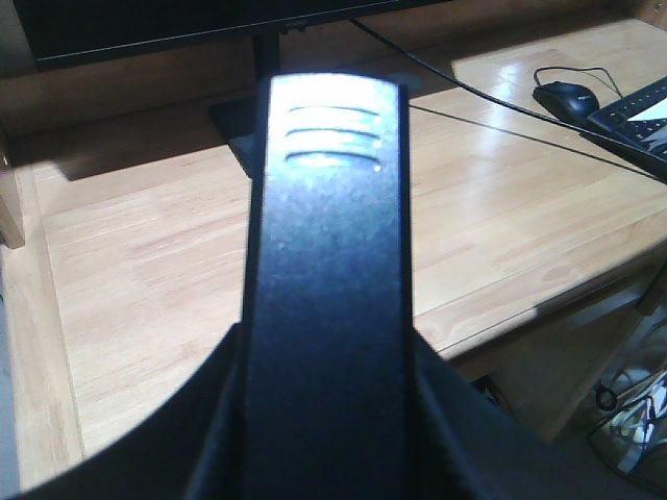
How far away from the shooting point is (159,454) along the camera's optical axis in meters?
0.07

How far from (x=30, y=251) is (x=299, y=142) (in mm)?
527

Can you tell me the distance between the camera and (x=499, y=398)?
43.47 inches

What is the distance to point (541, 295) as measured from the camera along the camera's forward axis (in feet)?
1.66

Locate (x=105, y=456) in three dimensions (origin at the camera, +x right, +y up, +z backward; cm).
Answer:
(-2.7, -2.8, -6.5)

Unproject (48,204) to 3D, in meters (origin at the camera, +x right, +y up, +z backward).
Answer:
(-0.311, 0.030, -0.597)

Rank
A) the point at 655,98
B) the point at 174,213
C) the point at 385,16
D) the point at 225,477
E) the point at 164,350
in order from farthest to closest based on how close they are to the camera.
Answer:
the point at 385,16, the point at 655,98, the point at 174,213, the point at 164,350, the point at 225,477

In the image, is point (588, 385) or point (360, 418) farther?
point (588, 385)

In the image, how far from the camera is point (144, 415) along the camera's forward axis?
40.8cm

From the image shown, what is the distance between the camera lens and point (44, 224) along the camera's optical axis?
57.2 centimetres

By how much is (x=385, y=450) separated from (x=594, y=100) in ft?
2.59

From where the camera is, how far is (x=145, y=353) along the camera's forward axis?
449 millimetres

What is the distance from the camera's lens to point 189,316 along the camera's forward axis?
47.9 centimetres

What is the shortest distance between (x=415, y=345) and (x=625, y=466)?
4.436ft

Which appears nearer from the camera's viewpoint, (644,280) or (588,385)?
(644,280)

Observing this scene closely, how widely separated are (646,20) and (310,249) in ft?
3.96

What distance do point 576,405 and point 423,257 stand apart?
2.258 ft

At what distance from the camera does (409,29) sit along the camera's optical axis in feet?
2.86

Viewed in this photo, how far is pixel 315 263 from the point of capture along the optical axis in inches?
3.73

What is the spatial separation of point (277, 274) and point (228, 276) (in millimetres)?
432

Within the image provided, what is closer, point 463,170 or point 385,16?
point 463,170

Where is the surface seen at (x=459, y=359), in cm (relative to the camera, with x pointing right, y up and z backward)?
(12.6, -11.6, -46.0)

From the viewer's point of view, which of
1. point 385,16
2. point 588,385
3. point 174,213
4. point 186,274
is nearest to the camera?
point 186,274
